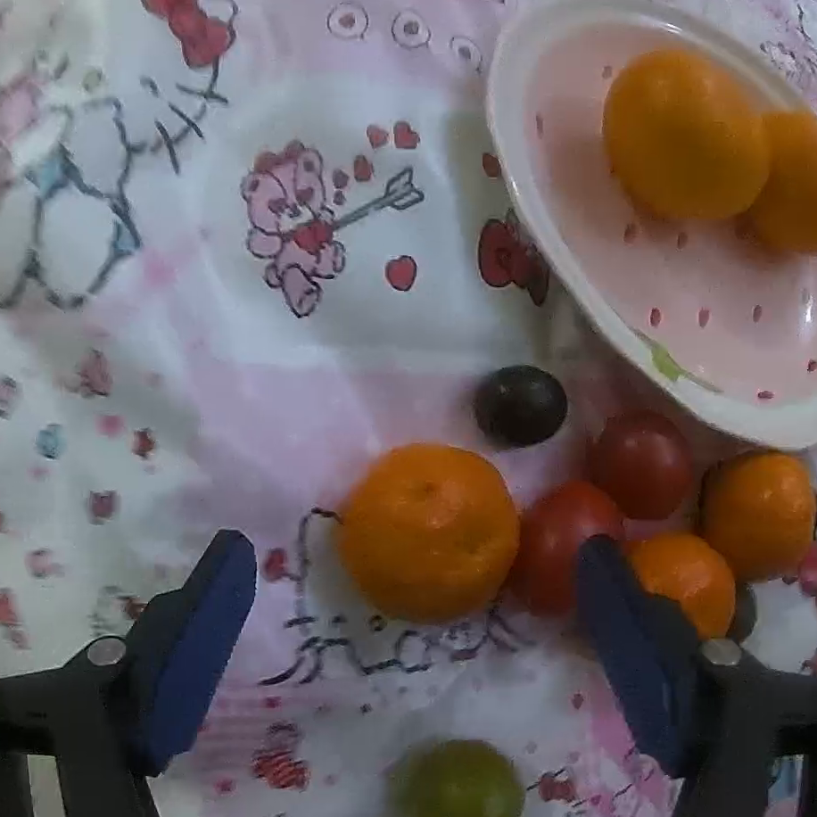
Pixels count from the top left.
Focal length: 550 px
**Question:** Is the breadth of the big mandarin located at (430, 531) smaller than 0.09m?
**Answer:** yes

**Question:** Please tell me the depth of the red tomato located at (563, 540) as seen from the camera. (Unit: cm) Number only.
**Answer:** 13.5

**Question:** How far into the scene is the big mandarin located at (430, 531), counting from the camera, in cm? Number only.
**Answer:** 11.8

